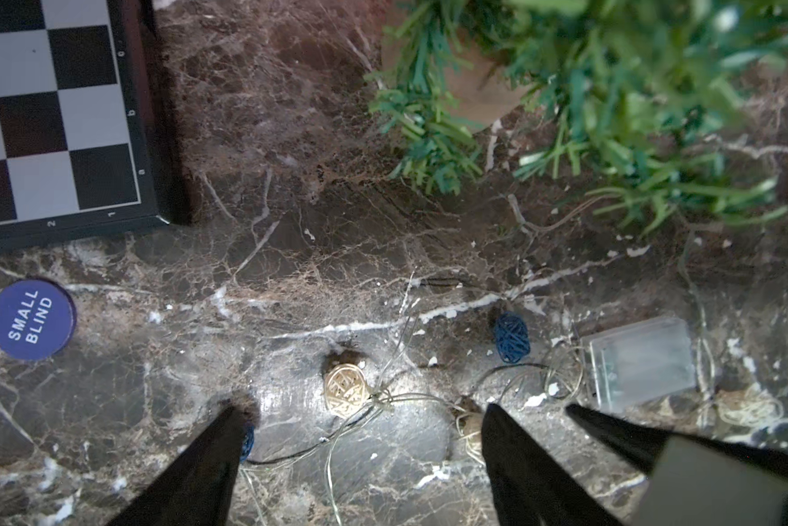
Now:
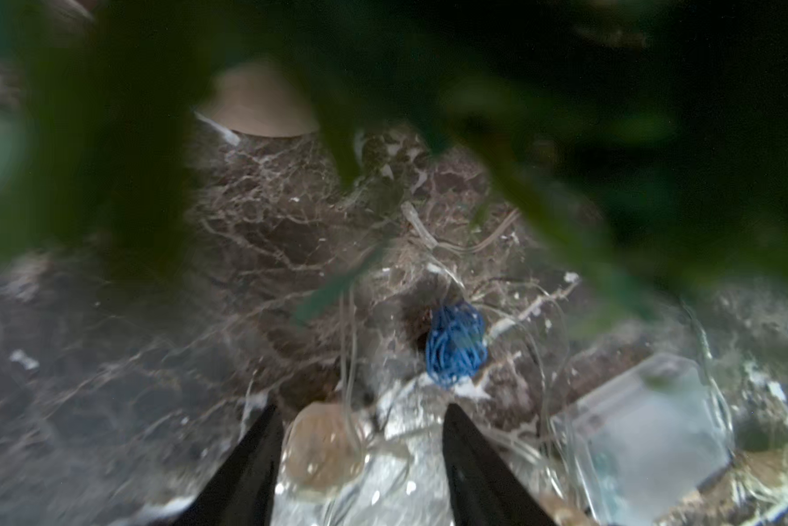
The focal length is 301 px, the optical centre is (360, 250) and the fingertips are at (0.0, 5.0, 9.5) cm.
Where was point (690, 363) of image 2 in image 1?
[682, 321]
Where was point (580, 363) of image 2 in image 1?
[607, 309]
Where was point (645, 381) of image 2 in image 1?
[648, 327]
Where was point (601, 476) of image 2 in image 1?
[608, 373]
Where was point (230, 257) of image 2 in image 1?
[412, 201]
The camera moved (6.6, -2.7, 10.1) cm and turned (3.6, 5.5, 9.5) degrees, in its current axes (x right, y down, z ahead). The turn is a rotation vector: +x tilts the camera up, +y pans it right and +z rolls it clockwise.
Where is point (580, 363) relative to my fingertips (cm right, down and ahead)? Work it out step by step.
In image 1: (607, 309)
Lens distortion: small
Corrected for the turn = (607, 309) rotated by (-3.6, -5.5, -9.5) degrees = (571, 287)
Disparity in y = 287 - 363 = -76 px
Pixels from centre = 287 - 250 = 37 px
Depth = (focal length * move down - pixels from centre * move ahead) / disparity = (301 * (-2.7) - 37 * 10.1) / (-76) = (-812.7 - 373.7) / (-76) = -1186.4 / (-76) = 15.6 cm
Right of the camera ≈ 11.4 cm
Down from the camera ≈ 5.5 cm
From the fingertips = (right, down, depth) - fingertips = (11.4, 5.5, 15.6) - (0.0, 5.0, 9.5) = (11.4, 0.5, 6.1) cm
If I closed now, would that point be between the fingertips? no
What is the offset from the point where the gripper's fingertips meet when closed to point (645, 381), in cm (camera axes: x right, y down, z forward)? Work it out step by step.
In image 1: (648, 327)
Lens distortion: small
Corrected for the turn = (648, 327) rotated by (-3.6, -5.5, -9.5) degrees = (610, 297)
Disparity in y = 297 - 381 = -84 px
Pixels from centre = 297 - 250 = 47 px
Depth = (focal length * move down - pixels from centre * move ahead) / disparity = (301 * (-2.7) - 47 * 10.1) / (-84) = (-812.7 - 474.7) / (-84) = -1287.4 / (-84) = 15.3 cm
Right of the camera ≈ 14.6 cm
Down from the camera ≈ 6.3 cm
From the fingertips = (right, down, depth) - fingertips = (14.6, 6.3, 15.3) - (0.0, 5.0, 9.5) = (14.6, 1.3, 5.8) cm
If I closed now, would that point be between the fingertips? no
